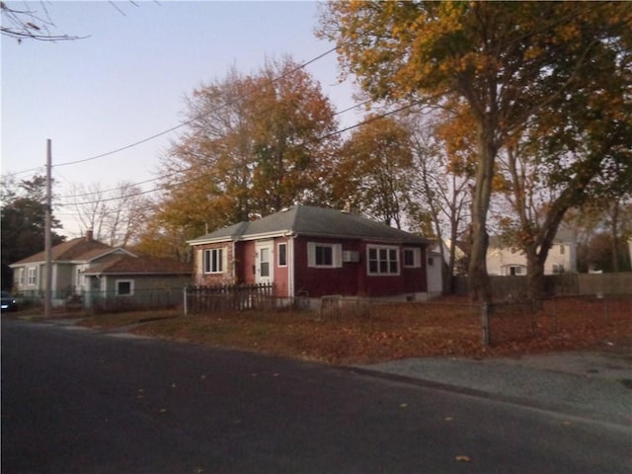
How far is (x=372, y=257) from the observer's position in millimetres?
29938

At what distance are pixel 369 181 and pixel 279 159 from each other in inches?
317

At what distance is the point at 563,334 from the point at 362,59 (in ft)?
30.9

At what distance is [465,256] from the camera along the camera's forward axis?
5350 cm

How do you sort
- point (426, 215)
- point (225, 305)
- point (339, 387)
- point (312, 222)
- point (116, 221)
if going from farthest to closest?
point (116, 221) → point (426, 215) → point (312, 222) → point (225, 305) → point (339, 387)

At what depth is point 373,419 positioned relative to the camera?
7488 mm

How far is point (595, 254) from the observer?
6119 centimetres

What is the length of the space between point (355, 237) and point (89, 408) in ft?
69.2

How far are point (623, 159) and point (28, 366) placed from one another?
69.0 ft

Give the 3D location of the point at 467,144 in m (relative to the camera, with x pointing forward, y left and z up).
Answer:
(24.41, -6.37, 3.88)

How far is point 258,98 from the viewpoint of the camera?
3841 cm

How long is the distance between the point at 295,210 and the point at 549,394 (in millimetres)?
20948

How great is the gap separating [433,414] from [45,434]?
4867 mm

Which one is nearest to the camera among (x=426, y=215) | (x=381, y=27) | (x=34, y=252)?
(x=381, y=27)

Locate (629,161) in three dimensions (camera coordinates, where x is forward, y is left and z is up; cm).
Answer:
(2189, -1183, 285)

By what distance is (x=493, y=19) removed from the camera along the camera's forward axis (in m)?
16.0

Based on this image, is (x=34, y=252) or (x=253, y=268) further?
(x=34, y=252)

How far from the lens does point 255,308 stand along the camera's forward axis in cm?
2281

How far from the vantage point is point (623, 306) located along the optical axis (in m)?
24.5

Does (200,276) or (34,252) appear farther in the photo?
(34,252)

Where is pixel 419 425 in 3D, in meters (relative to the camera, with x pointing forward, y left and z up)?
(7.19, -1.28, -2.33)

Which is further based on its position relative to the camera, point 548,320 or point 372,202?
point 372,202

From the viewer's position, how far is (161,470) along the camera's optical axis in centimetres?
556
